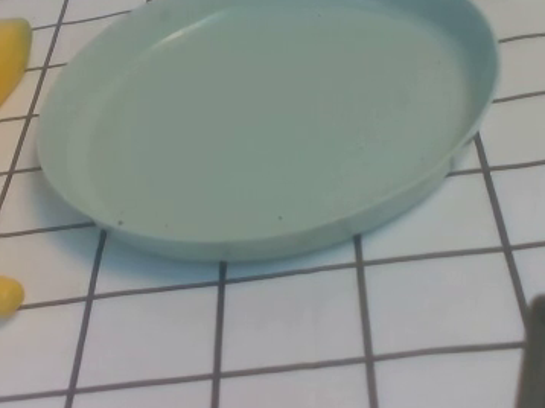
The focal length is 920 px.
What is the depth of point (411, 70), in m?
0.405
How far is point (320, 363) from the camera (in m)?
0.302
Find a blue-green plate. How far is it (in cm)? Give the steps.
Pixel: (274, 107)
Endpoints: (42, 168), (497, 54)
Apparent span = sqrt((497 - 42)^2 + (168 - 54)^2) = 469 px
Physical span ≈ 19.5 cm
Distance from the camera = focal length * physical span / apparent span = 920 * 19.5 / 469 = 38.3 cm
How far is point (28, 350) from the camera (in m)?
0.335
